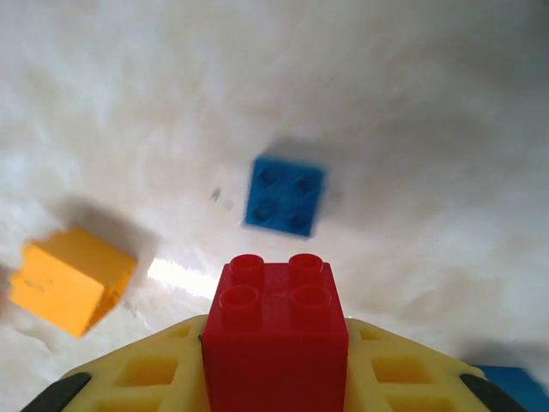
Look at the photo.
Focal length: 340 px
Taking depth into account, the spot at x=280, y=168 and the spot at x=448, y=157 are 8 cm apart.
The Euclidean distance from the spot at x=392, y=172 to the spot at x=324, y=258 measures 5 cm.
In the depth comparison of the spot at x=8, y=321 and the spot at x=392, y=172, the closer one is the spot at x=392, y=172.
From where the picture was taken, the spot at x=448, y=157 is about 16 cm away.
Of the spot at x=280, y=168 and the spot at x=324, y=258, the more remote from the camera is the spot at x=324, y=258.
